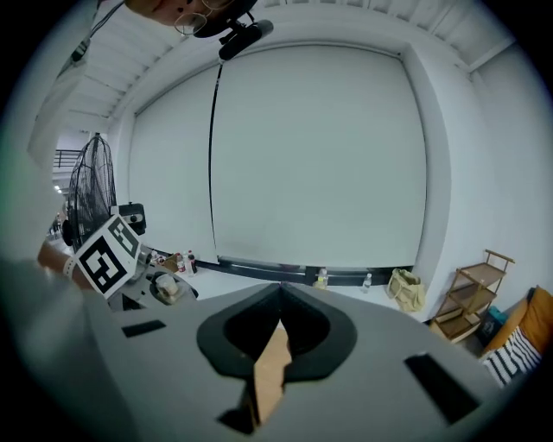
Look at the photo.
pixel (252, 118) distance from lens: 811 mm
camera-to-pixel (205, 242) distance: 1076 mm
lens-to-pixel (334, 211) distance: 823 mm
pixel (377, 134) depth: 676 mm
